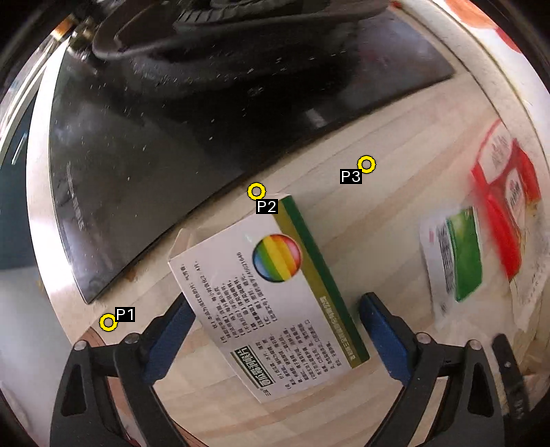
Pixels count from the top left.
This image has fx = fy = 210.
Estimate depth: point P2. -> 4.1 in
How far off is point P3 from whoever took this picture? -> 3.9 in
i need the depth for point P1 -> 4.2 in
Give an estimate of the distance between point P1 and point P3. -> 7.7 in
